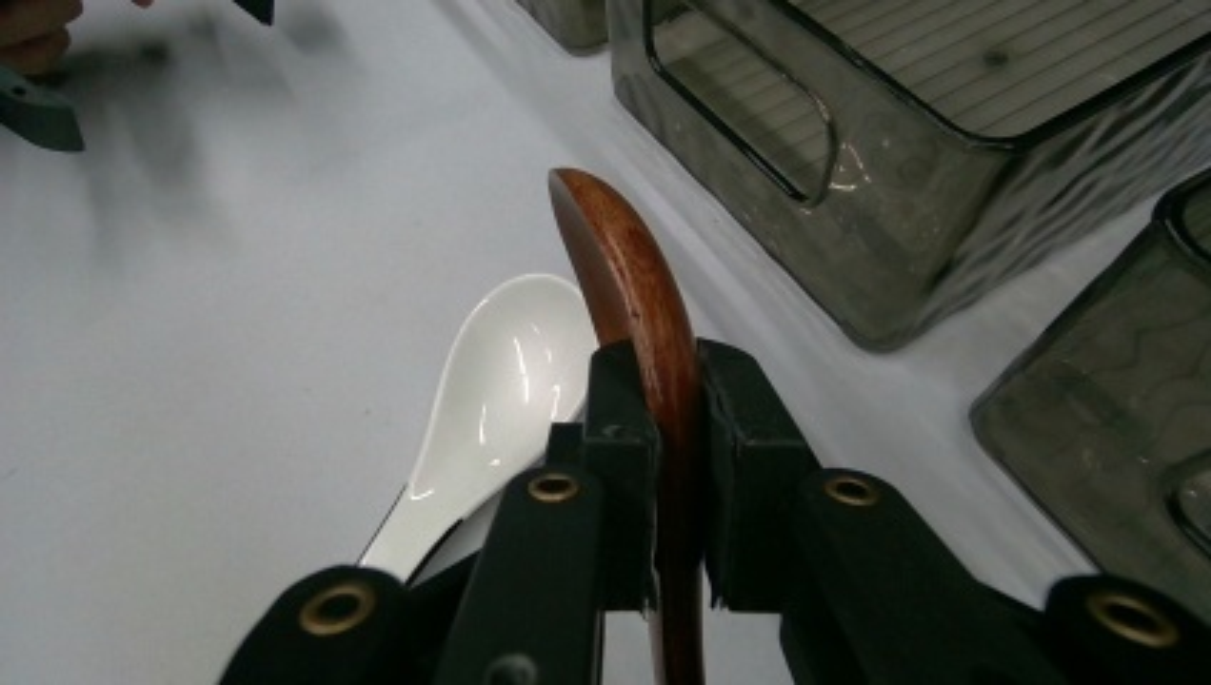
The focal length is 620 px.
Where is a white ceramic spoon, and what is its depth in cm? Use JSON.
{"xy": [515, 378], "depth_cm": 16.3}
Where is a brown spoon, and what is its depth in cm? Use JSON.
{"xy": [632, 295], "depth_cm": 9.0}
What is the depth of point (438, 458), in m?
0.16
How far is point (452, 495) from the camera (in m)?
0.15
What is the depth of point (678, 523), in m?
0.08
